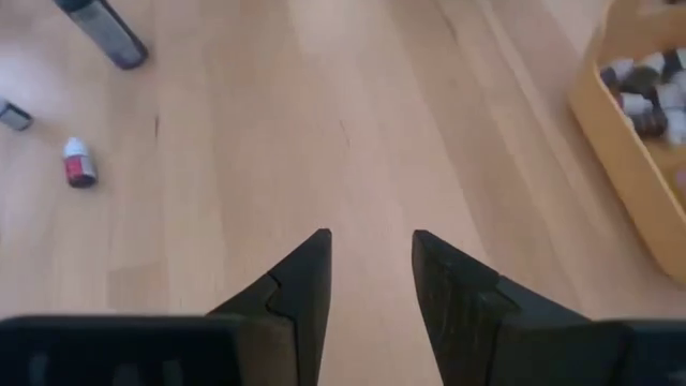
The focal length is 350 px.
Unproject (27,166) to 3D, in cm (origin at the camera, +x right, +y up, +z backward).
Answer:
(-28.9, 2.2, -31.6)

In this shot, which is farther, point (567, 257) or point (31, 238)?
point (31, 238)

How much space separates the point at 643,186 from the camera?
0.725ft

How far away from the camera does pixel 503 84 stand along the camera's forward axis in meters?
0.299

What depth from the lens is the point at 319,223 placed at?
0.270 metres

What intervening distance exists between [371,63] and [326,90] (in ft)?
0.162

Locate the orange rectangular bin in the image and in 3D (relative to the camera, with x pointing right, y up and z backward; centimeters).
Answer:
[620, 128], at (18.2, 4.1, -22.6)

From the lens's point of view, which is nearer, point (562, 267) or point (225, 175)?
point (562, 267)

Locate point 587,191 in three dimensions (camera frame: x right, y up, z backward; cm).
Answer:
(18.4, 0.0, -25.9)

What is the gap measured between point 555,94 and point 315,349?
30.4cm

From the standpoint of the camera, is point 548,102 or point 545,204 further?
point 548,102

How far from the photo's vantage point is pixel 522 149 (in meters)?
0.276

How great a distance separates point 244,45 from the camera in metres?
0.344

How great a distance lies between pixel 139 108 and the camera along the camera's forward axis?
32.8 cm

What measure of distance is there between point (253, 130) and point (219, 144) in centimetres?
3.2

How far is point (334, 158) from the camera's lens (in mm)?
289

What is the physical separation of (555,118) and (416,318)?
0.197m

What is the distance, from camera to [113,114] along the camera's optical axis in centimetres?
32.9
